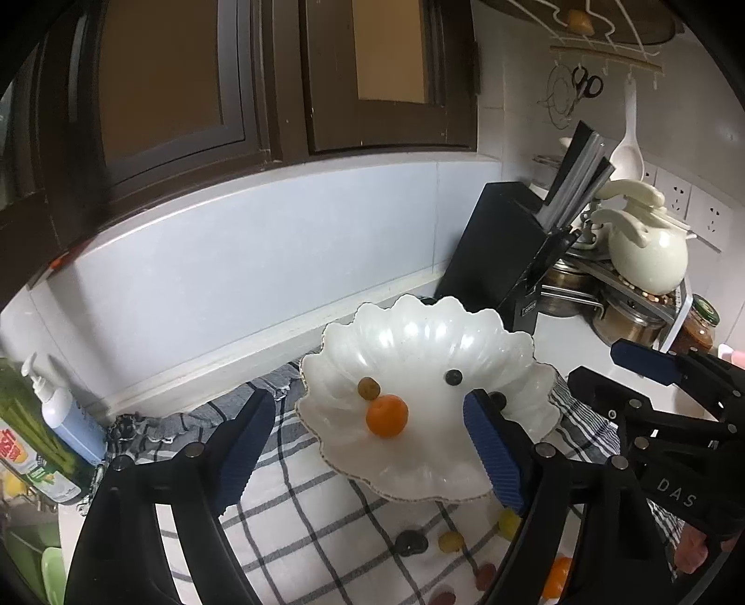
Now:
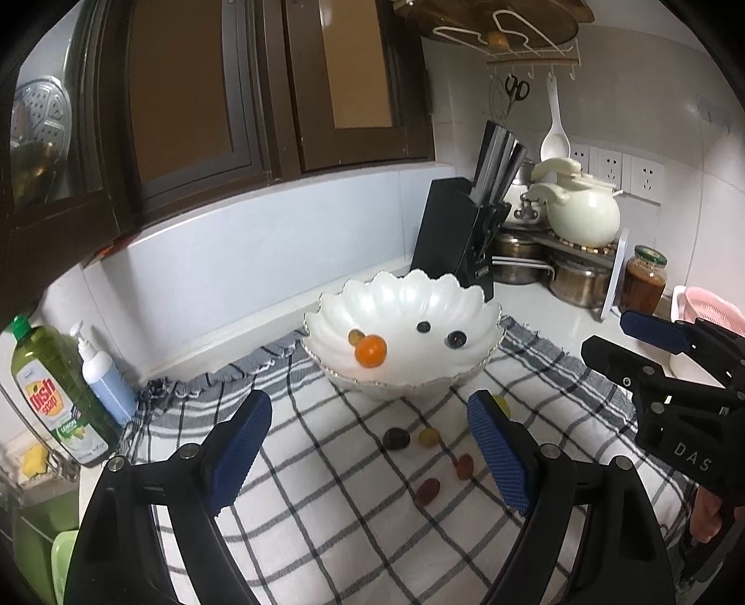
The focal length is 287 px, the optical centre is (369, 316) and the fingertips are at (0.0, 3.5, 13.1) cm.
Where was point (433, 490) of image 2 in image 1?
[447, 602]
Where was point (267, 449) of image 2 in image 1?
[253, 530]
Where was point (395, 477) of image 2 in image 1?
[405, 584]
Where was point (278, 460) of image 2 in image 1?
[267, 549]
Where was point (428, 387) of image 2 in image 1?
[455, 485]
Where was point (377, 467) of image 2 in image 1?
[385, 571]
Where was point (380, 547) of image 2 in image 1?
out of view
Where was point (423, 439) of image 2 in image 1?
[444, 545]
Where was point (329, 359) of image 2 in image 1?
[329, 428]
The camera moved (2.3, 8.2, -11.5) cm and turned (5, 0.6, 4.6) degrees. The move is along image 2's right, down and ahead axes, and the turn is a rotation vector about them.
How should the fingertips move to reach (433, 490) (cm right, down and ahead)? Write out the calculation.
Same point in image 1: (447, 602)
Lens distortion: too large to triangulate
Depth ≈ 23.5 cm
Right of the camera ≈ 6.2 cm
Down from the camera ≈ 16.8 cm
From the fingertips = (right, down, depth) − fingertips = (6.2, 16.8, 23.5) − (0.0, 3.5, 13.1) = (6.2, 13.3, 10.4) cm
Between the fingers? no
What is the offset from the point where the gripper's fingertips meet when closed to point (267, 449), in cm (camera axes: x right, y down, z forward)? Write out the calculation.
Same point in image 1: (253, 530)
Lens distortion: too large to triangulate
Depth ≈ 30.2 cm
Right of the camera ≈ -12.2 cm
Down from the camera ≈ 15.9 cm
From the fingertips = (right, down, depth) − fingertips = (-12.2, 15.9, 30.2) − (0.0, 3.5, 13.1) = (-12.2, 12.4, 17.1) cm
Between the fingers? no
